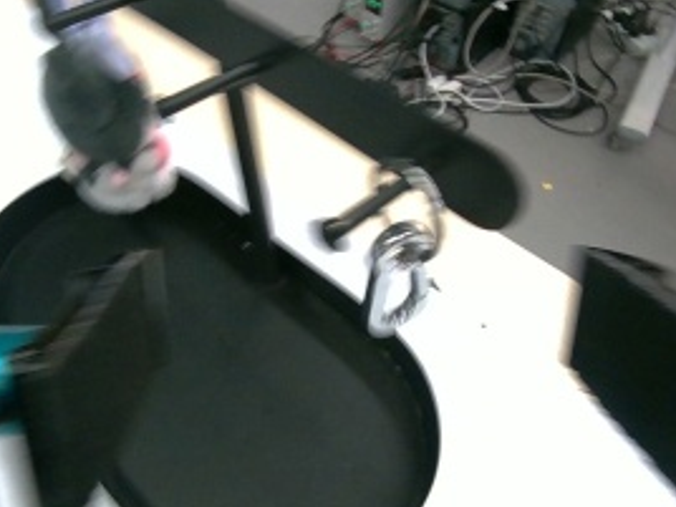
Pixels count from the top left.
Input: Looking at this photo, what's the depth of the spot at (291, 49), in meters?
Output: 0.161
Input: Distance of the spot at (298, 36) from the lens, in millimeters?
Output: 1624
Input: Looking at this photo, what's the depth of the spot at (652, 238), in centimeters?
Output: 122.6
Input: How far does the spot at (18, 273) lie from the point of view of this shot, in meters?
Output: 0.332
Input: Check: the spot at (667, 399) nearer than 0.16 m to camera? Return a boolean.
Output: True
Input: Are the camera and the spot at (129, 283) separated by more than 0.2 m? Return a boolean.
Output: False
